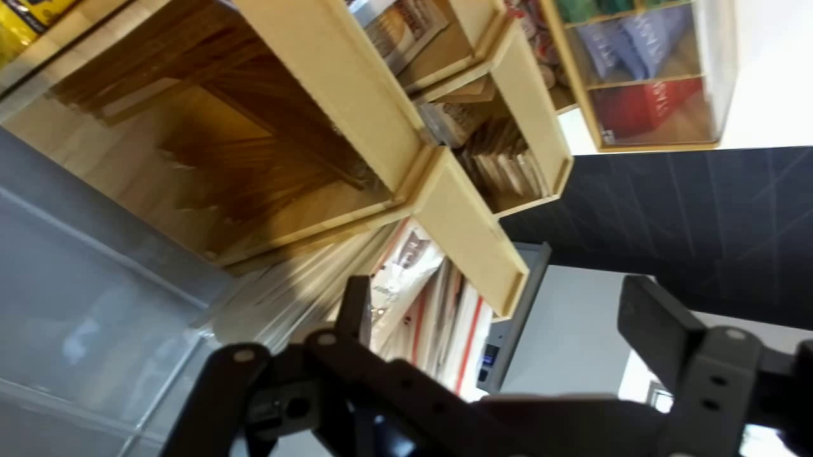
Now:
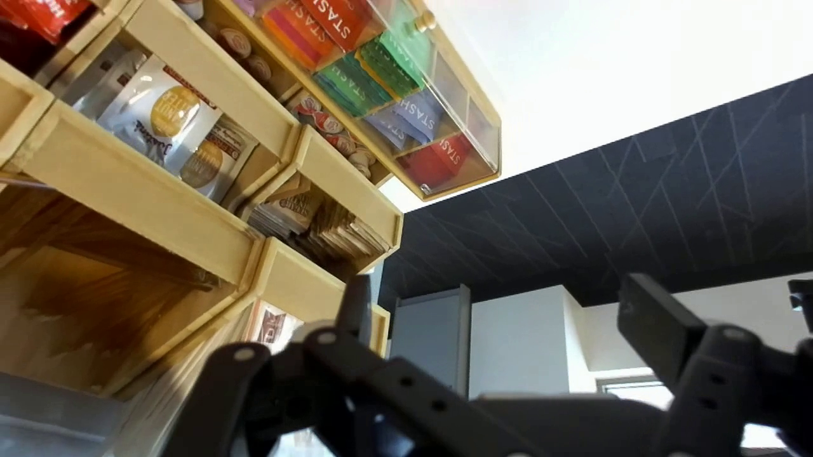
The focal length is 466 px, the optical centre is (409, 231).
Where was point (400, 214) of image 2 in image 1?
[570, 159]
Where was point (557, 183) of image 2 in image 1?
[699, 169]
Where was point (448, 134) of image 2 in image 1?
[675, 75]
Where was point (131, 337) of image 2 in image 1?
[257, 213]
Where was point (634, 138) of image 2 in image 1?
out of view
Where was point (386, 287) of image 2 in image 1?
hidden
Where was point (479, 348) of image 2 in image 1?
[542, 309]
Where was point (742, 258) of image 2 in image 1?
out of view
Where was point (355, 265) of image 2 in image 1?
[497, 203]
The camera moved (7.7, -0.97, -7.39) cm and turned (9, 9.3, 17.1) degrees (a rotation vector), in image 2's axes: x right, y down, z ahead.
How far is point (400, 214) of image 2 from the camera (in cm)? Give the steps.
Match in image 1: (570, 159)
Lens distortion: small
With the camera's turn undone = (570, 159) rotated by (-9, -9.3, -17.1) degrees = (472, 202)
Disparity in x = 472 - 400 = 72 px
Pixels from centre = 472 - 409 = 63 px
Depth = (focal length * move right - pixels from centre * move ahead) / disparity = (466 * 7.7 - 63 * (-7.39)) / 72 = (3588.2 - (-465.57)) / 72 = 4053.77 / 72 = 56.3 cm
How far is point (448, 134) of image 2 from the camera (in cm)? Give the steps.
Match in image 1: (675, 75)
Lens distortion: small
With the camera's turn undone = (675, 75) rotated by (-9, -9.3, -17.1) degrees = (534, 107)
Disparity in x = 534 - 448 = 86 px
Pixels from centre = 534 - 409 = 125 px
Depth = (focal length * move right - pixels from centre * move ahead) / disparity = (466 * 7.7 - 125 * (-7.39)) / 86 = (3588.2 - (-923.75)) / 86 = 4511.95 / 86 = 52.5 cm
